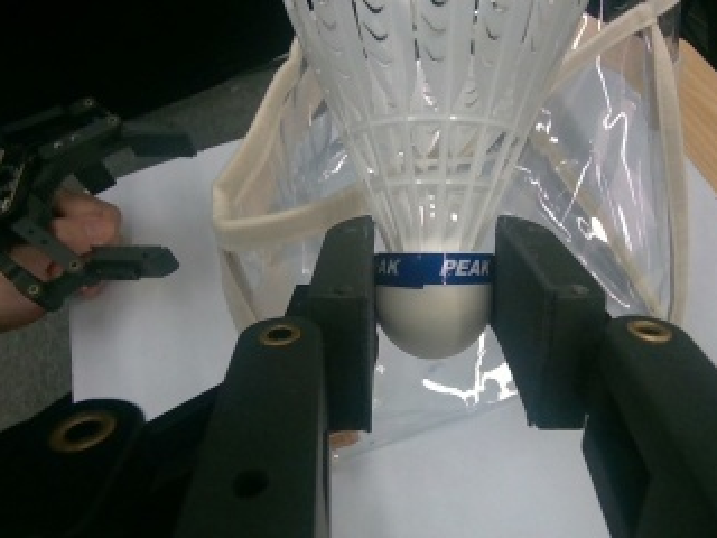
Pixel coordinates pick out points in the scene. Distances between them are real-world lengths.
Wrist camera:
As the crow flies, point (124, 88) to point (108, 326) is 0.971m.
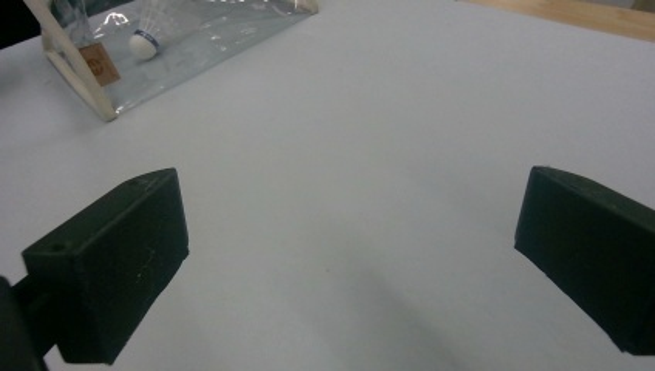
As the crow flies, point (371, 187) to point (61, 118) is 0.298m.
